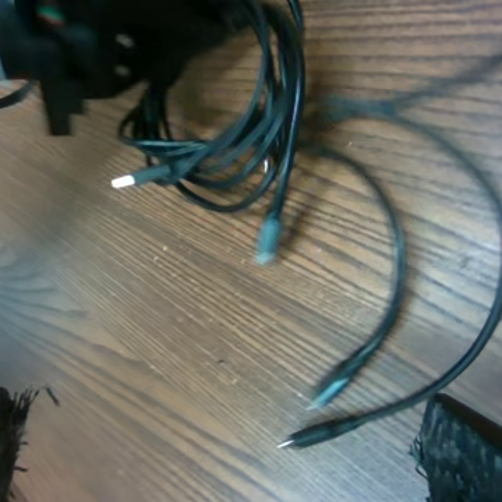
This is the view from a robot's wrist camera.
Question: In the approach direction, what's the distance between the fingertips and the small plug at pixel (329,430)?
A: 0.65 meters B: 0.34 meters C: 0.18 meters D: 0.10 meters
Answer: D

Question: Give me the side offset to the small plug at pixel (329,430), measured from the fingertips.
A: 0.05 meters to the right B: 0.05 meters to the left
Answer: A

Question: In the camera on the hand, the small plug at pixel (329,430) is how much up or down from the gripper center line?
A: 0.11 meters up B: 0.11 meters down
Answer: B

